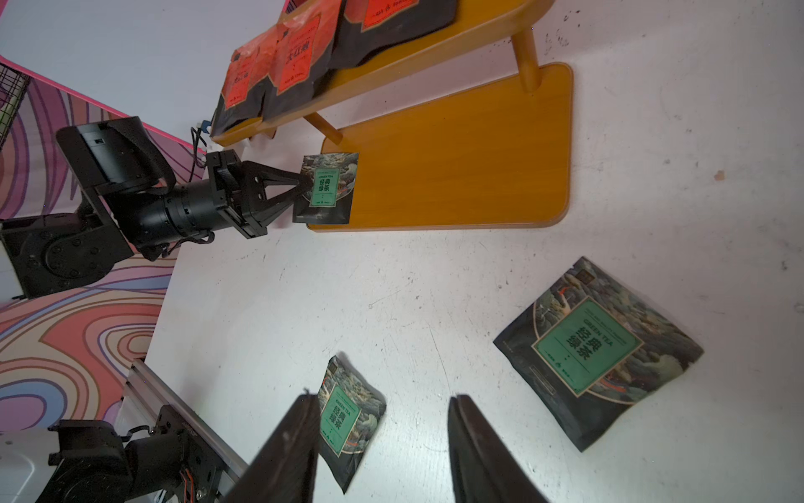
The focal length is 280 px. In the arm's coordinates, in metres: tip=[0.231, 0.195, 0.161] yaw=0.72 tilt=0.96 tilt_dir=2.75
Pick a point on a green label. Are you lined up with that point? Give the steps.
Green label: pixel (587, 343)
Spot straight below the gripper: (495, 387)
Error right in the picture ≈ 0.064 m
Error up in the picture ≈ 0.028 m
Picture right, in the arm's axes = (cos(yaw), sin(yaw)) = (cos(0.72), sin(0.72)) = (0.752, 0.659)
Picture up, in the arm's axes = (-sin(yaw), cos(yaw)) = (-0.659, 0.752)
Move = error right * picture right + error up * picture up = 0.064 * (0.752, 0.659) + 0.028 * (-0.659, 0.752) = (0.030, 0.063) m
Target = tip + move = (0.231, 0.195) + (0.030, 0.063) = (0.261, 0.258) m
Length of the move = sqrt(0.030^2 + 0.063^2) = 0.070 m
Lined up (within 0.02 m)? 0.070 >= 0.02, so no
